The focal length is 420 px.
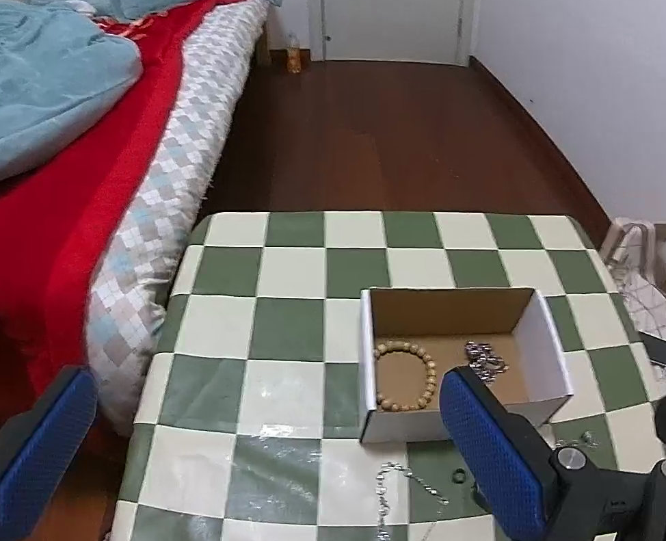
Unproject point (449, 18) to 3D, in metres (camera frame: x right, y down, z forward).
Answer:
(0.719, -1.400, 2.014)

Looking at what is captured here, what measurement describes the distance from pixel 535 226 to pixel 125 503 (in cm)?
60.2

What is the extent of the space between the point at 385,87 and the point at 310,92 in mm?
386

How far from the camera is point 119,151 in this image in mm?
588

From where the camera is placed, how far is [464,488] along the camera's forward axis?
1.055 ft

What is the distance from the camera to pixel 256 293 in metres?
0.464

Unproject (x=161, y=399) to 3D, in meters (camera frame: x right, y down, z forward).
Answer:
(-0.160, 0.126, 0.366)

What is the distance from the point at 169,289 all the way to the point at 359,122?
137.2cm

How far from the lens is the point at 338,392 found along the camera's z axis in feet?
1.266

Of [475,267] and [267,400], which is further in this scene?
[475,267]

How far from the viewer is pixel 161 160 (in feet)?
2.031

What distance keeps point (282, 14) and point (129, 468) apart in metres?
2.276

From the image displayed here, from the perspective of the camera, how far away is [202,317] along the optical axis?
0.437 m

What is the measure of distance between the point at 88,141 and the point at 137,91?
0.689ft

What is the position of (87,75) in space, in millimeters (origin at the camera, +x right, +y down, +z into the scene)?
(-456, -371, 632)

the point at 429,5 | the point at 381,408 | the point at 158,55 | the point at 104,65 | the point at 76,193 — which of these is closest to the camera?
the point at 381,408

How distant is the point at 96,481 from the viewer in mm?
684

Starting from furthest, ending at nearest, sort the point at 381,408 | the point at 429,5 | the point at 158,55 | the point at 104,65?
the point at 429,5
the point at 158,55
the point at 104,65
the point at 381,408

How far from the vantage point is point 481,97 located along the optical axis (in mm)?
1945

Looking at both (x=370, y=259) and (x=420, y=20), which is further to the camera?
(x=420, y=20)

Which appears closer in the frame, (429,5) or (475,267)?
(475,267)

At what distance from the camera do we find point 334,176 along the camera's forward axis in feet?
4.582

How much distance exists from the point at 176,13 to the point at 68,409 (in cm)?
166.0
